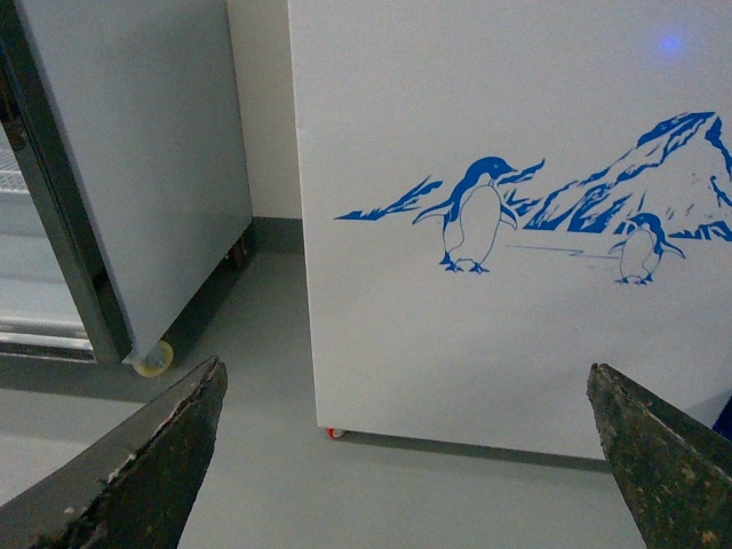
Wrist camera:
Which is farther from the spot the photo was taken from, the surface at (187, 435) or the surface at (363, 175)? the surface at (363, 175)
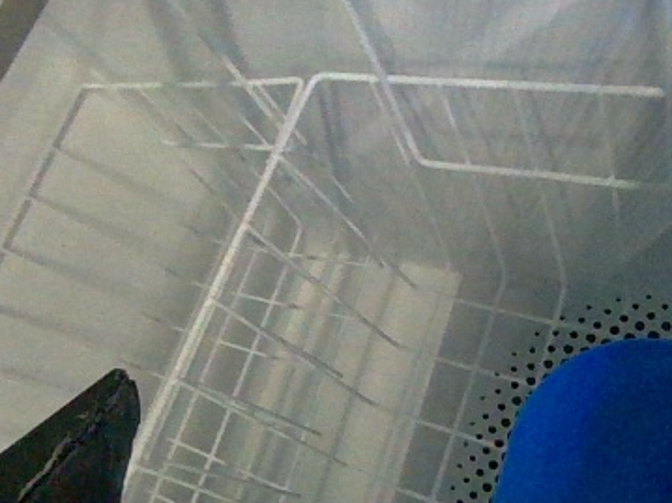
Which is farther from the spot the photo was taken from, the surface at (161, 79) or the surface at (27, 490)? the surface at (161, 79)
